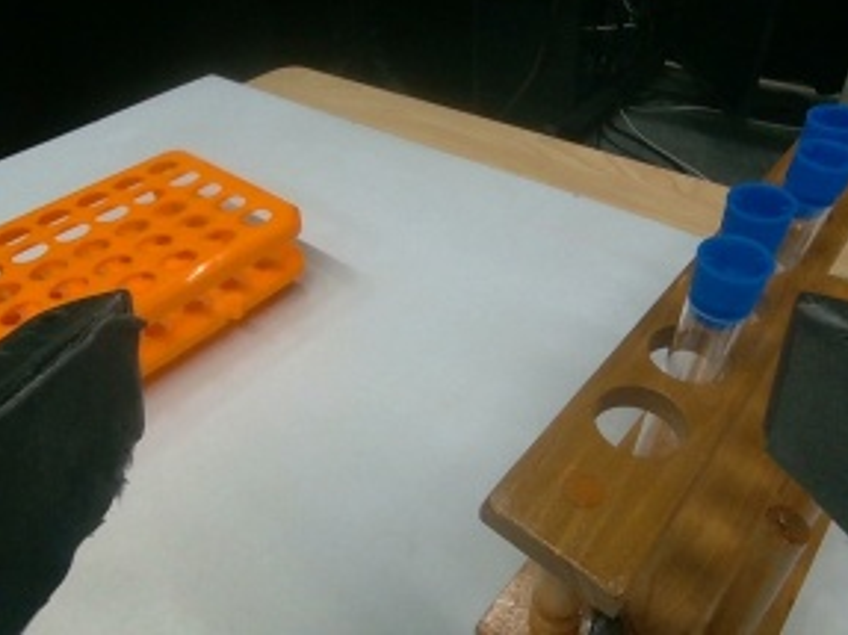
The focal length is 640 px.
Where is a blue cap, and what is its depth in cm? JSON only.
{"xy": [734, 273], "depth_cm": 15.3}
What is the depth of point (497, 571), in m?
0.221
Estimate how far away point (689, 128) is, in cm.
176.1
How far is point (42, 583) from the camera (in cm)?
6.7
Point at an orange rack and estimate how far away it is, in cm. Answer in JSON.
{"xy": [172, 231], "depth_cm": 32.2}
